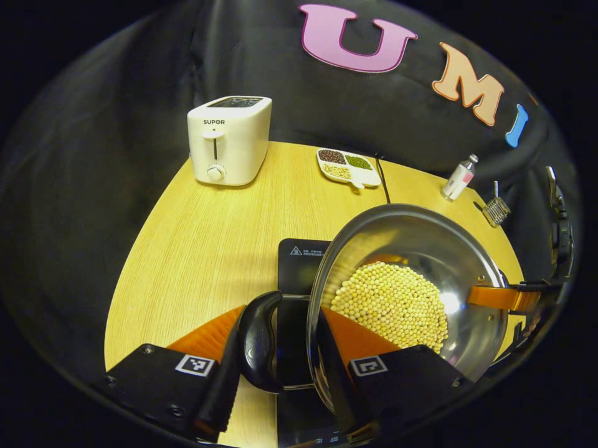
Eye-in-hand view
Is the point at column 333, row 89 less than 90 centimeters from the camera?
yep
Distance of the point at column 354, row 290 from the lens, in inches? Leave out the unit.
7.2
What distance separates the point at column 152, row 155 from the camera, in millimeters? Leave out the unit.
410
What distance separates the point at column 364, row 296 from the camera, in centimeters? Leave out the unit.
17.8
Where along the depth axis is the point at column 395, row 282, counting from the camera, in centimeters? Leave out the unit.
19.4
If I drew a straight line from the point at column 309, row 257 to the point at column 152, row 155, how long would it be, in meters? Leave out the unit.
0.518
